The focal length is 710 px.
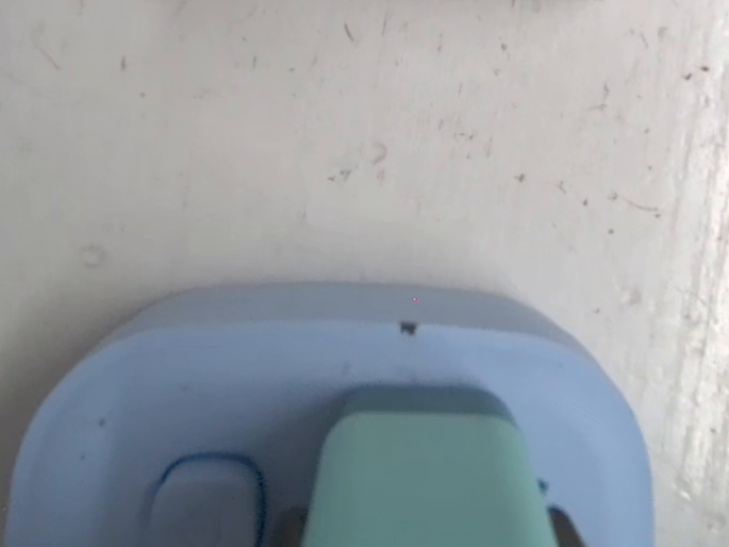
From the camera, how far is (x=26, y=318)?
14.1cm

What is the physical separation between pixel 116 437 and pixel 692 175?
109 millimetres

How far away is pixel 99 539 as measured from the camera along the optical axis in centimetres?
11.2

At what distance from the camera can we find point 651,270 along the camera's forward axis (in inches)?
5.47

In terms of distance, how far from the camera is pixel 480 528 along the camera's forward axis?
0.252 feet

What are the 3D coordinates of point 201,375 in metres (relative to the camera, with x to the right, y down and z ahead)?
(-0.022, 0.012, 0.108)

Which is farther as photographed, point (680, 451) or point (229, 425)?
point (680, 451)

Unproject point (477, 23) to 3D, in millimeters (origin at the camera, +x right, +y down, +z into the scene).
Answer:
(22, -45, 130)

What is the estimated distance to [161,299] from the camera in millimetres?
140

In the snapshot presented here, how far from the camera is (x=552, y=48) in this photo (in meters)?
0.13

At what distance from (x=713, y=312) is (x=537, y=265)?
3.7cm

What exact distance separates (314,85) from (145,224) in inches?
1.55

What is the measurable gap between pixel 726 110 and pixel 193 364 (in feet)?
0.35

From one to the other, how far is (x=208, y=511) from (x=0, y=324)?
0.06m

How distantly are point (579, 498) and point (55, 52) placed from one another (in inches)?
4.49

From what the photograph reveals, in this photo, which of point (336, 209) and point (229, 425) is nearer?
point (229, 425)

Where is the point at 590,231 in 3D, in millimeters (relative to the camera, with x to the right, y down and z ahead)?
(44, -8, 138)

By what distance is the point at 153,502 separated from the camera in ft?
0.36

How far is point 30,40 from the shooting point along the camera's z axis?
13.2 centimetres

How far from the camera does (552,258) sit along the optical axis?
5.45 inches
